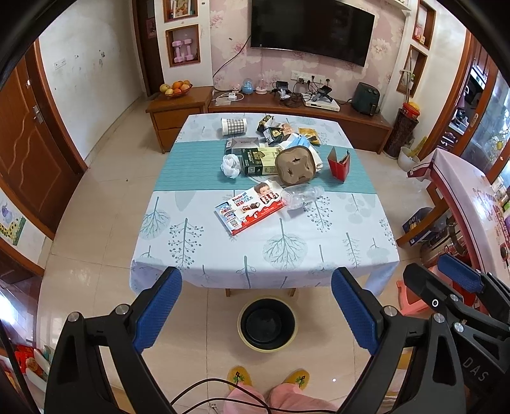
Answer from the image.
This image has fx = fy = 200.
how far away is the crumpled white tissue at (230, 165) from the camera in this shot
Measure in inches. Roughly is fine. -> Roughly 19 in.
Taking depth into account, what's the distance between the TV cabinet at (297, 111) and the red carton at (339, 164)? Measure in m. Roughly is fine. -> Roughly 1.18 m.
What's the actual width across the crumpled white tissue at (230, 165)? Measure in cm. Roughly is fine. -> Roughly 5 cm.
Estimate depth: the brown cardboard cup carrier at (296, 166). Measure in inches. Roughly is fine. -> Roughly 18 in.
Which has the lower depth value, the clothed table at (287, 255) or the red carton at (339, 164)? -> The clothed table.
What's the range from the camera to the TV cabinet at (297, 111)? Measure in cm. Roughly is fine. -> Roughly 141 cm.
